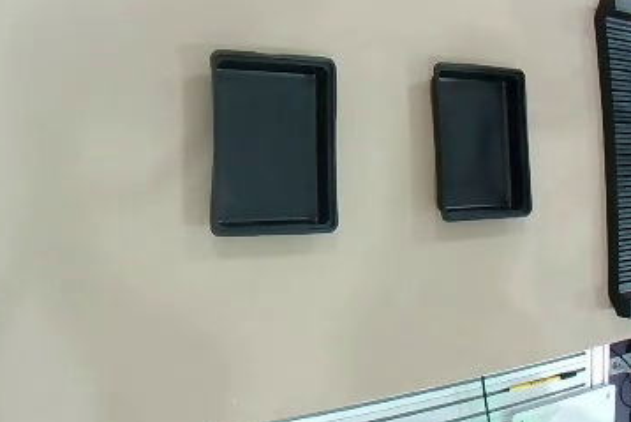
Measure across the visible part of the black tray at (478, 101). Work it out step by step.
True size ~ 19.0 cm
Opposite edges: (477, 65), (485, 217)
Apparent size = sqrt((485 - 477)**2 + (217 - 65)**2) = 152 px
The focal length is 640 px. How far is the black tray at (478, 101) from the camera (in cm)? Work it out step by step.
Distance from the camera = focal length * true size / apparent size = 640 * 19.0 / 152 = 80.0 cm
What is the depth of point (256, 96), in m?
0.666
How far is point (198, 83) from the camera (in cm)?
64.0
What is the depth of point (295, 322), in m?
0.706
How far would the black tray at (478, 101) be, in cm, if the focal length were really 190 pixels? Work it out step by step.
Distance from the camera = focal length * true size / apparent size = 190 * 19.0 / 152 = 23.8 cm
